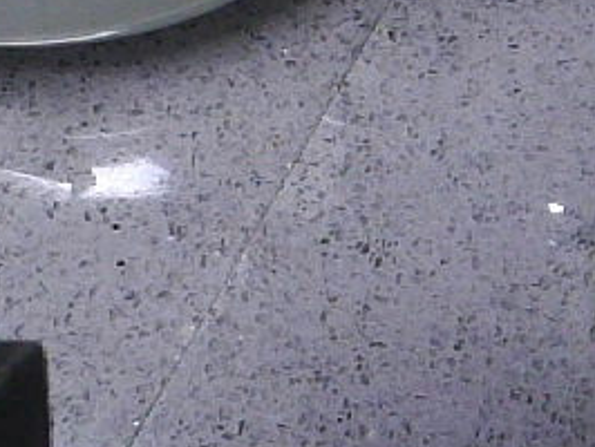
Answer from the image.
**How far back from the lens is the surface at [430, 77], in millimetres?**
328 millimetres

**The surface at [544, 3] — depth, in millimetres?**
335 millimetres

**The surface at [336, 65] closer than 200 millimetres to the lens? Write 1 for yes and 0 for no.**
0

**Distance of the surface at [529, 329] from the lens, in millimetres?**
309 millimetres

**How far from the camera would you say the surface at [193, 150] is, in millimetres?**
322 millimetres

**Please report the distance between the lens and the surface at [25, 112]. (in millimetres)**
324 millimetres

**From the camera, how far is the surface at [300, 103], in millimetres?**
326 millimetres

**Please give distance of the surface at [193, 150] from the surface at [529, 329]. (in millimetres)**
108 millimetres

